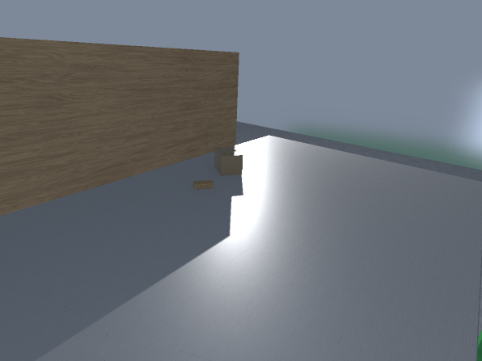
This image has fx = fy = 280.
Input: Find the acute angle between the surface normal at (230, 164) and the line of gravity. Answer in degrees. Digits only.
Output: 90
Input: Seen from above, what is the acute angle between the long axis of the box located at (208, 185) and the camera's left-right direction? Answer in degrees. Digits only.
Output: 11
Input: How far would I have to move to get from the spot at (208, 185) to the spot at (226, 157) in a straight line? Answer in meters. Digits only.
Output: 0.146
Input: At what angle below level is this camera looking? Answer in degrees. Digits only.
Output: 23
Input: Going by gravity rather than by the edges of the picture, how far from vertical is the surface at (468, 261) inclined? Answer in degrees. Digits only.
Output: 90
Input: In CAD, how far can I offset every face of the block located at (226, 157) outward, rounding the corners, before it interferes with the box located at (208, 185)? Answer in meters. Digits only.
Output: 0.085
